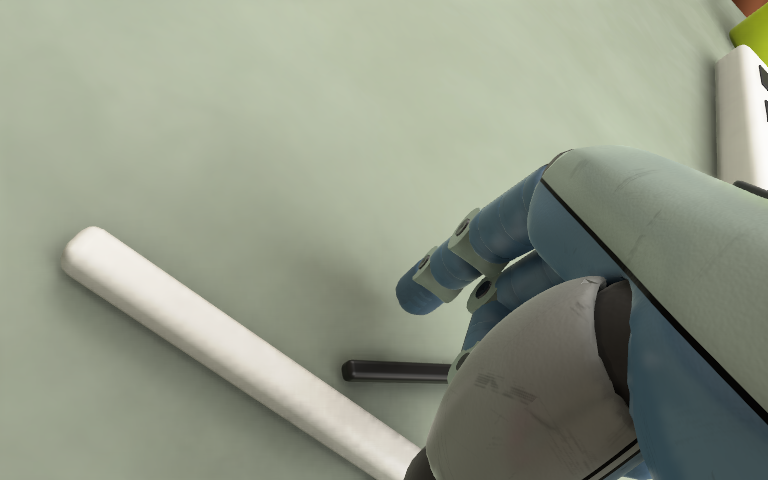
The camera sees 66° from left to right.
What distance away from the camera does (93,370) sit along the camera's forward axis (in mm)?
138

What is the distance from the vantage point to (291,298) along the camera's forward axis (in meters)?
0.179

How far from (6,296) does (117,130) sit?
59 mm

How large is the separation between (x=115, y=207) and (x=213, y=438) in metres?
0.067

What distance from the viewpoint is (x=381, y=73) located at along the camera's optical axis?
26.3 centimetres

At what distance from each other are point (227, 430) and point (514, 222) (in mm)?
87

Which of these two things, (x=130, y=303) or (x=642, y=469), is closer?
(x=642, y=469)

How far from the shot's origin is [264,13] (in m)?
0.237

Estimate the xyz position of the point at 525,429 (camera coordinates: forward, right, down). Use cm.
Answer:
(7.6, 1.8, 2.4)

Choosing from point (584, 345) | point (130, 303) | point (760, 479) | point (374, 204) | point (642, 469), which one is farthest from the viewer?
point (374, 204)

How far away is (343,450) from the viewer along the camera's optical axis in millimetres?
157

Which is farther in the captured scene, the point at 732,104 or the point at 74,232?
the point at 732,104

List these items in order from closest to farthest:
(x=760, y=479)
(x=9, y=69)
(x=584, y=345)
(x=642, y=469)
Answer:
(x=760, y=479)
(x=584, y=345)
(x=642, y=469)
(x=9, y=69)

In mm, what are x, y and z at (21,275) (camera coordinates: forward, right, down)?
(139, -85, 8)

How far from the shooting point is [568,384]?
7.3 cm

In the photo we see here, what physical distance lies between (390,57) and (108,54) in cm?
12.9

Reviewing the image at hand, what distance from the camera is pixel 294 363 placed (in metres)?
0.156

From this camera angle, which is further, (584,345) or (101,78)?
(101,78)

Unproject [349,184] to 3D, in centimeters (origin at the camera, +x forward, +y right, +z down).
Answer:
(21.7, -1.3, -2.0)

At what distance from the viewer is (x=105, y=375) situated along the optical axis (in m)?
0.139

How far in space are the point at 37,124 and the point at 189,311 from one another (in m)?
0.068

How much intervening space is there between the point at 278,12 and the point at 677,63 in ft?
1.428

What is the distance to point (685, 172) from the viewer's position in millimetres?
90
